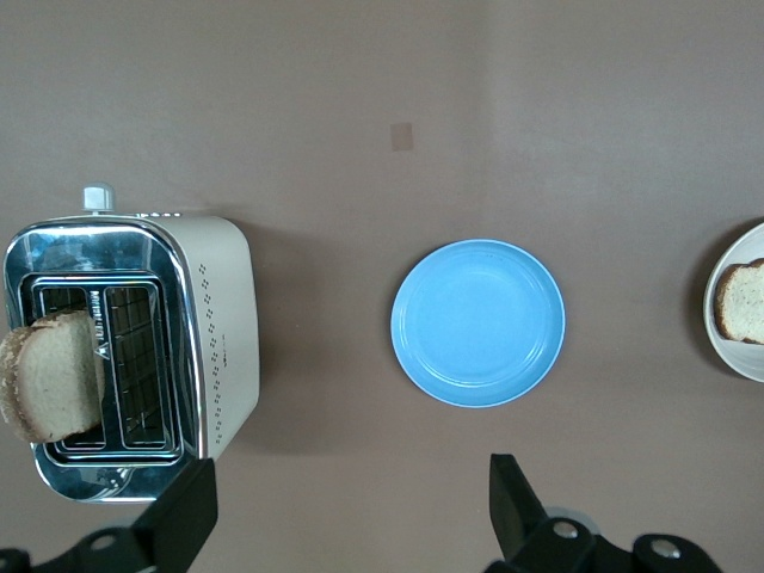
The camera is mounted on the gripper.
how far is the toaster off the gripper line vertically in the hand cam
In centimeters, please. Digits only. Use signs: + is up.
5.3
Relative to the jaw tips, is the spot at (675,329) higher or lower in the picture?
Higher
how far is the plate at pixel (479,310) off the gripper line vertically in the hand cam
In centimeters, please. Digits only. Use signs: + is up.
0.6
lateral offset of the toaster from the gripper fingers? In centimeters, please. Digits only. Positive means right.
-16.7
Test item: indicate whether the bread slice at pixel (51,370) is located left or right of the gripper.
left
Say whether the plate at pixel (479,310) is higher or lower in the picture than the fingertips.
Higher
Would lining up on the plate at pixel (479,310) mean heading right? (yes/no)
Yes
